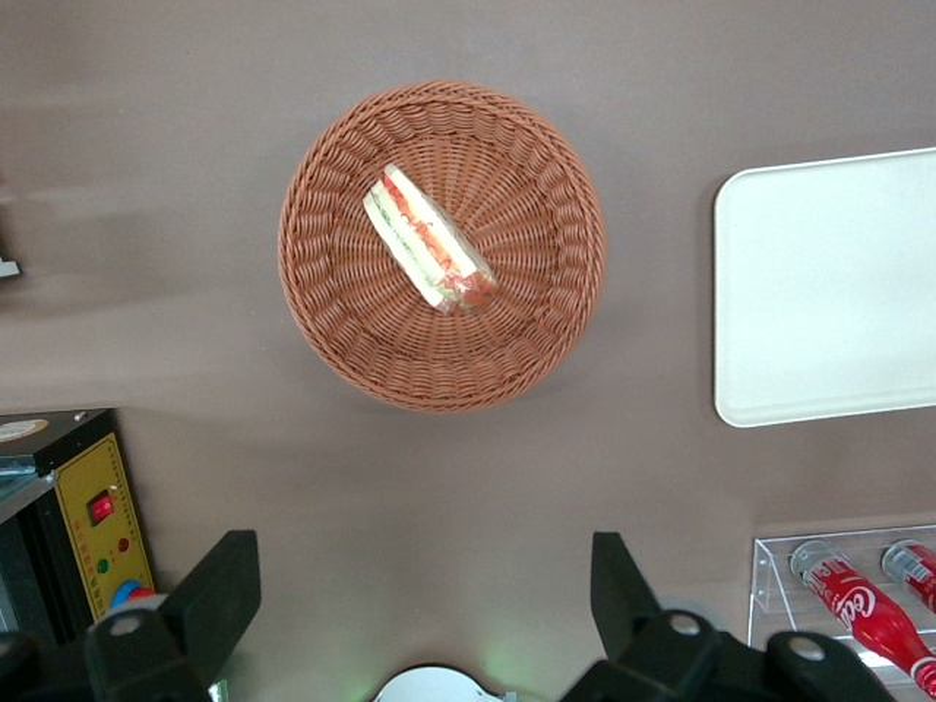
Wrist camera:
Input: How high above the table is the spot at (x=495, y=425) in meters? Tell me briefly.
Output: Relative to the table, the height of the spot at (x=495, y=425) is 0.000 m.
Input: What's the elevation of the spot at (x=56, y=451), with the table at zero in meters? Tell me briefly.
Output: Measured up from the table, the spot at (x=56, y=451) is at 0.094 m.
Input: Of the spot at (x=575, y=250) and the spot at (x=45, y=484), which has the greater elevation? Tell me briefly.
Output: The one that's higher is the spot at (x=45, y=484).
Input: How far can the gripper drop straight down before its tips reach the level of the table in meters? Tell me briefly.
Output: The tool tip's height over the table is 0.428 m.
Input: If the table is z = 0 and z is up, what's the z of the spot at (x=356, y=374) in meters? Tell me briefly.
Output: Measured up from the table, the spot at (x=356, y=374) is at 0.053 m.
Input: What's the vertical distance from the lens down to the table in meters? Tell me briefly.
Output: The camera is 0.571 m above the table.
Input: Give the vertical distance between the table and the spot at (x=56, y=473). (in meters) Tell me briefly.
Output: Measured up from the table, the spot at (x=56, y=473) is at 0.104 m.
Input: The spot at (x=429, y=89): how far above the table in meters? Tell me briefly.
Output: The spot at (x=429, y=89) is 0.057 m above the table.
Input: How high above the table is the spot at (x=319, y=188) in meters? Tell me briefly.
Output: Relative to the table, the height of the spot at (x=319, y=188) is 0.039 m.
